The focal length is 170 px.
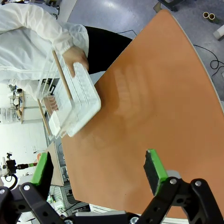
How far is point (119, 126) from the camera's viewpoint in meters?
0.688

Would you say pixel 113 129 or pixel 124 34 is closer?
pixel 113 129

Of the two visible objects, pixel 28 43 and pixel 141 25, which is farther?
pixel 141 25

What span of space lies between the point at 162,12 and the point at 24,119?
4.097 meters

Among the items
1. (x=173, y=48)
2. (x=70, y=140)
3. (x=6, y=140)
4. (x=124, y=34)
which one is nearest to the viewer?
(x=173, y=48)

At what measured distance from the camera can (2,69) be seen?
0.670 m

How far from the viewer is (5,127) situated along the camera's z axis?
3423 millimetres

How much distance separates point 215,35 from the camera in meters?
0.945

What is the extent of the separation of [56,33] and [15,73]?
312mm

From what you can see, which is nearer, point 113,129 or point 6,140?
point 113,129

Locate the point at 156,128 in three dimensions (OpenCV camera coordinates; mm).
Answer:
(140, 50, 516)

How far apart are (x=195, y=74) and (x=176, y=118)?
0.132 m

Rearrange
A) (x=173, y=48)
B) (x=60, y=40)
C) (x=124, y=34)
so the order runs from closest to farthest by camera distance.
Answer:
(x=173, y=48) < (x=60, y=40) < (x=124, y=34)

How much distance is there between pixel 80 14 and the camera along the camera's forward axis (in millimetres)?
2925

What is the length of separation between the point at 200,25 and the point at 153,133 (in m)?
1.079

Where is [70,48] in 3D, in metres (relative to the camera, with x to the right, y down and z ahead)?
(-0.167, -0.263, 0.648)

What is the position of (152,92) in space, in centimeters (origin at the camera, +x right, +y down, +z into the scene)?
(12.9, -6.0, 52.7)

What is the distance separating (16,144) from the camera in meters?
3.457

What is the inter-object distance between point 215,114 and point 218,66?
88.7cm

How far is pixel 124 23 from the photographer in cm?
194.3

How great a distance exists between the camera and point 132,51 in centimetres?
59.8

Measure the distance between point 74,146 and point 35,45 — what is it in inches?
28.37

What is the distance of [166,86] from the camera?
1.566 feet
